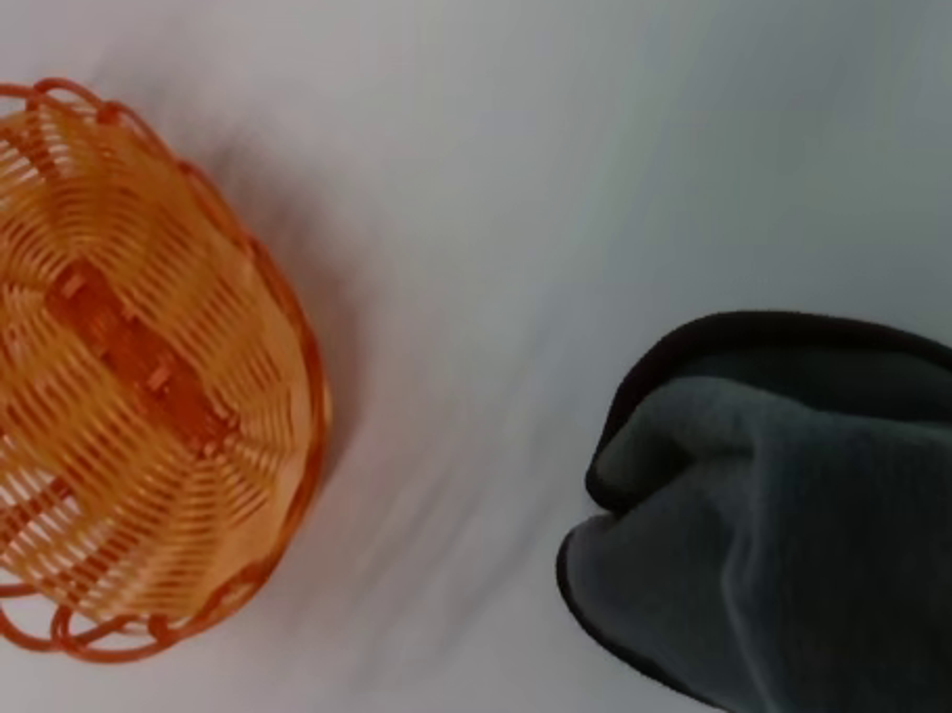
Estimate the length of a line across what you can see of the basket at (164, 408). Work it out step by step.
Physical span ≈ 13.5 cm
Opposite edges: (164, 145), (164, 649)
Span in pixels = 649 - 145 = 504 px
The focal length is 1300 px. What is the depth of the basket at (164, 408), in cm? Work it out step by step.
Distance from the camera = focal length * physical span / span in pixels = 1300 * 13.5 / 504 = 34.8 cm
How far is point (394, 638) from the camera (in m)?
0.347
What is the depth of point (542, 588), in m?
0.343
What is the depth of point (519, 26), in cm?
35.1
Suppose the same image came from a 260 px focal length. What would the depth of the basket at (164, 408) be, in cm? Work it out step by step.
Distance from the camera = focal length * physical span / span in pixels = 260 * 13.5 / 504 = 7.0 cm
